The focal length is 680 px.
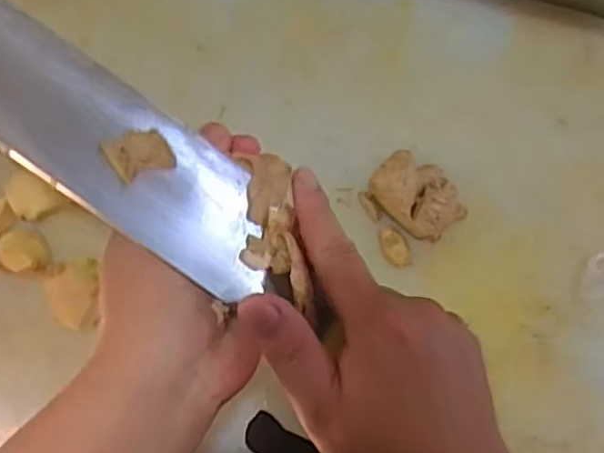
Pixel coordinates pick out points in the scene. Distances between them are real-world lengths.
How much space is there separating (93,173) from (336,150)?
10.94 inches

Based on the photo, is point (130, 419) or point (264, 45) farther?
point (264, 45)

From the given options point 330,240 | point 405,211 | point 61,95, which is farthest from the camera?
point 405,211

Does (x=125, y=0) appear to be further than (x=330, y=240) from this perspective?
Yes

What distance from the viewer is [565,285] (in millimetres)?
490

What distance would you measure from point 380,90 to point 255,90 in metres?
0.093

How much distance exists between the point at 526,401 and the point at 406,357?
0.850ft

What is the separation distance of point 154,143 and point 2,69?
55mm

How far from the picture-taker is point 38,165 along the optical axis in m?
0.240

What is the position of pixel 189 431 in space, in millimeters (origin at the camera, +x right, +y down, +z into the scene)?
(-48, 89, 290)

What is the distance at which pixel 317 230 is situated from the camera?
30.2 cm

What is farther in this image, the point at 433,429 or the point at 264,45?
the point at 264,45

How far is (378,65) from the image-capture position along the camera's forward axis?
515 mm

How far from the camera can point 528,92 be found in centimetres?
51.4

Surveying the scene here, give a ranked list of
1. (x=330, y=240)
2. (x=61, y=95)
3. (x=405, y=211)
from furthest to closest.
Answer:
(x=405, y=211)
(x=330, y=240)
(x=61, y=95)

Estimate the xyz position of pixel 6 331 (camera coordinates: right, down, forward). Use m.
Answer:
(-0.206, 0.076, 0.492)

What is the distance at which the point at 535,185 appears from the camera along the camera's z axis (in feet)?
1.648

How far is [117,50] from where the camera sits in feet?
1.678

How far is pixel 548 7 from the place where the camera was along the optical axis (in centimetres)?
52.7

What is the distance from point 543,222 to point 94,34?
13.90 inches

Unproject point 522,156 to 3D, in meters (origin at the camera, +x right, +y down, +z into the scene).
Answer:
(0.167, -0.052, 0.505)

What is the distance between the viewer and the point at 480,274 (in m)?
0.493
